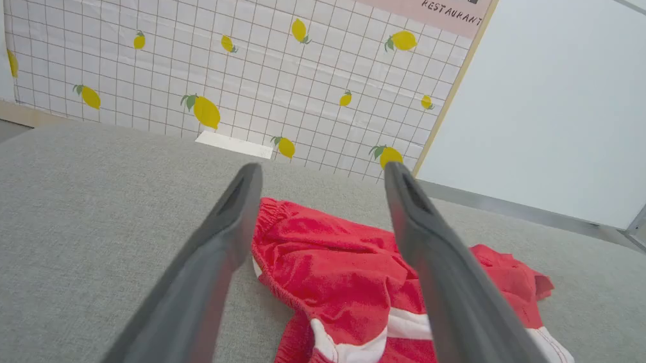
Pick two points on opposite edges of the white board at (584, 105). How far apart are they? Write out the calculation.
Actual size ≈ 75.3 cm
Opposite edges: (536, 207), (631, 10)
Size in pixels = sqrt((631 - 536)^2 + (207 - 10)^2) = 219 px
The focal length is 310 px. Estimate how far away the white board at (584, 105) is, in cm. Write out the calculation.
Depth = focal length * actual size / size in pixels = 310 * 75.3 / 219 = 106.6 cm
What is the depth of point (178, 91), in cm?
91.5
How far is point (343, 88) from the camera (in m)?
0.906
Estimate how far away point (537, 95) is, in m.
1.053
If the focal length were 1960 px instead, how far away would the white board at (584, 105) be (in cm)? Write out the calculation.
Depth = focal length * actual size / size in pixels = 1960 * 75.3 / 219 = 673.9 cm
